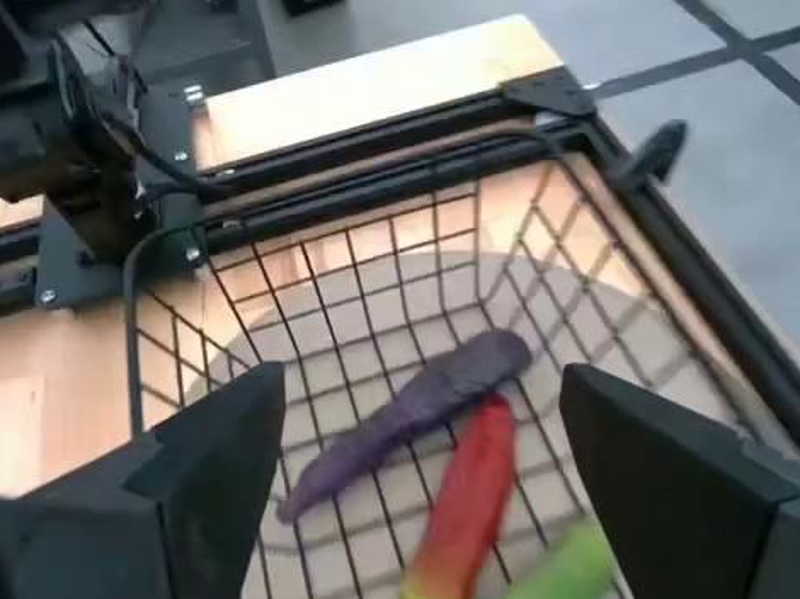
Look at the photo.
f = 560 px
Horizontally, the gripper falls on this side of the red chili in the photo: left
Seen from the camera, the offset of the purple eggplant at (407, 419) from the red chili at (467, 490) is 29 millimetres left, 32 millimetres up and 24 millimetres forward.
